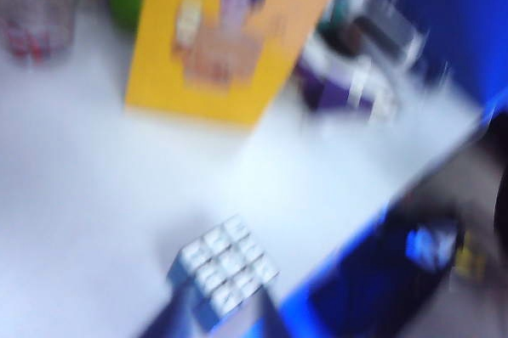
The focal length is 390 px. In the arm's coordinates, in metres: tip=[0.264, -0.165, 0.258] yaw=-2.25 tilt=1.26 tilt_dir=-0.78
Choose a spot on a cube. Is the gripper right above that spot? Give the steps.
Cube: at (222, 270)
Where the gripper would land: below the image
Offset right in the image: about 0.038 m
Offset up in the image: about 0.083 m
Image right, in the arm's axes = (cos(yaw), sin(yaw)) = (cos(-2.25), sin(-2.25)) = (-0.628, -0.778)
Image up, in the arm's axes = (-sin(yaw), cos(yaw)) = (0.778, -0.628)
Move = offset right * image right + offset up * image up = 0.038 * (-0.628, -0.778) + 0.083 * (0.778, -0.628) = (0.041, -0.082) m
New position = tip + move = (0.264, -0.165) + (0.041, -0.082) = (0.305, -0.247) m
Length of the move = sqrt(0.041^2 + (-0.082)^2) = 0.092 m
Lined up (within 0.02 m)? 0.092 >= 0.02, so no
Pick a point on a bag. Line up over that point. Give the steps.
Bag: at (229, 25)
Where the gripper would land: below the image
Offset right in the image: about 0.007 m
Offset up in the image: about 0.270 m
Image right, in the arm's axes = (cos(yaw), sin(yaw)) = (cos(-2.25), sin(-2.25)) = (-0.628, -0.778)
Image up, in the arm's axes = (-sin(yaw), cos(yaw)) = (0.778, -0.628)
Move = offset right * image right + offset up * image up = 0.007 * (-0.628, -0.778) + 0.270 * (0.778, -0.628) = (0.206, -0.175) m
New position = tip + move = (0.264, -0.165) + (0.206, -0.175) = (0.470, -0.340) m
Length of the move = sqrt(0.206^2 + (-0.175)^2) = 0.270 m
Lined up already (within 0.02 m)? 0.270 >= 0.02, so no
